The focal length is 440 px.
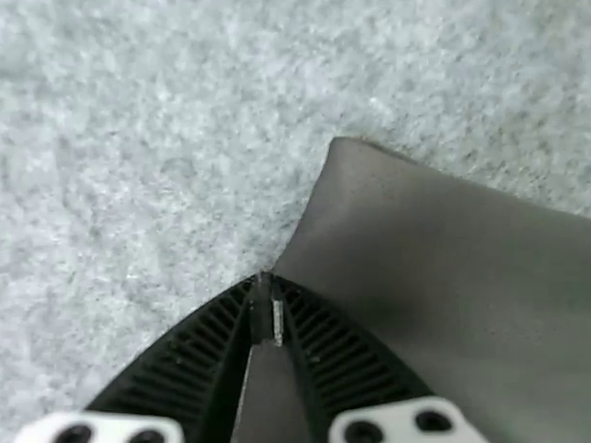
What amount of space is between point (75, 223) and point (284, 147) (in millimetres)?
58

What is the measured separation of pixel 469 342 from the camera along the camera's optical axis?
130 millimetres

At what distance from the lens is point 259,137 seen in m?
0.111

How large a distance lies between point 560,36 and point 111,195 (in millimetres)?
118

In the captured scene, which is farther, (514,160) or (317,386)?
(514,160)

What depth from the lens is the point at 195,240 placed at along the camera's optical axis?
11.9cm

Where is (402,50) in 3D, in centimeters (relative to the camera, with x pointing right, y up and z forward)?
(2.6, 4.1, 10.7)

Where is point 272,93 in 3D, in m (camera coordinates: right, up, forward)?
(-0.006, 0.031, 0.108)

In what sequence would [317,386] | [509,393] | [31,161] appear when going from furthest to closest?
1. [509,393]
2. [31,161]
3. [317,386]

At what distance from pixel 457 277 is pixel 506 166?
0.033 meters

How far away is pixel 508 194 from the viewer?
0.120m

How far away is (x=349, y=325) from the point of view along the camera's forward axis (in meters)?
0.105

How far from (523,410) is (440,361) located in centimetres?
3.0

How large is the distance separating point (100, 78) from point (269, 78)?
0.040 m

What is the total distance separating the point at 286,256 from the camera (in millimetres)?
122

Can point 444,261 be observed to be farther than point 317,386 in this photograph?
Yes

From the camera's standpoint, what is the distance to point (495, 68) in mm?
110

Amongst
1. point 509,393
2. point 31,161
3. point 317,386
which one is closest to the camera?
point 317,386

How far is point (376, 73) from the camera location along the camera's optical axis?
0.108 meters

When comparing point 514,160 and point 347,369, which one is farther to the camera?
point 514,160

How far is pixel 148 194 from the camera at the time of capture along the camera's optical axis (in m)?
0.114

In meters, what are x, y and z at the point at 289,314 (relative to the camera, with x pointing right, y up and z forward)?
(-0.001, -0.023, 0.110)
